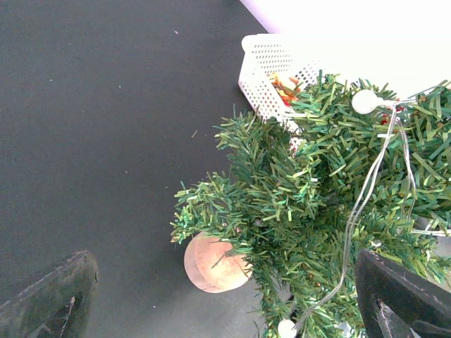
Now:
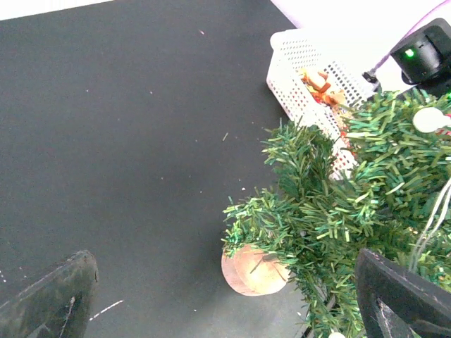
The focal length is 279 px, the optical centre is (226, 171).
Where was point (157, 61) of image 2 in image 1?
[128, 57]
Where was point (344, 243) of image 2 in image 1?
[293, 227]
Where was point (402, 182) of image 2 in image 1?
[344, 164]
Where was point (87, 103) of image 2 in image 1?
[51, 93]
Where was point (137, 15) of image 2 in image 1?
[109, 11]
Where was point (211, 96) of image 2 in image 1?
[182, 94]
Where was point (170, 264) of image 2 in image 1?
[130, 259]
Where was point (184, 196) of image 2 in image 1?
[148, 191]
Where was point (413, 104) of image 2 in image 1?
[354, 89]
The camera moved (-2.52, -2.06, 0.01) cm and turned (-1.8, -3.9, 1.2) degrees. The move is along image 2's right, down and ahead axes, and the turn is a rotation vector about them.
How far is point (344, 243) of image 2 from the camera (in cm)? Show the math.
Match in image 1: (293, 227)
Lens distortion: small
With the camera's turn undone = (293, 227) rotated by (1.8, 3.9, -1.2) degrees = (314, 217)
Shift in x = 314 − 344 = -30 px
Pixels from centre = 314 − 226 = 88 px
Depth = (focal length × move right − pixels from centre × move ahead) ÷ shift = (279 × (-2.52) − 88 × 0.01) ÷ (-30) = (-703.08 − 0.88) ÷ (-30) = -703.96 ÷ (-30) = 23.5 cm
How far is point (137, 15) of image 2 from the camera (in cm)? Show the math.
Match in image 1: (109, 11)
Lens distortion: small
With the camera's turn undone = (109, 11) rotated by (1.8, 3.9, -1.2) degrees = (125, 6)
Shift in x = 125 − 137 = -12 px
Pixels from centre = 125 − 226 = -101 px
Depth = (focal length × move right − pixels from centre × move ahead) ÷ shift = (279 × (-2.52) − (-101) × 0.01) ÷ (-12) = (-703.08 − (-1.01)) ÷ (-12) = -702.07 ÷ (-12) = 58.5 cm
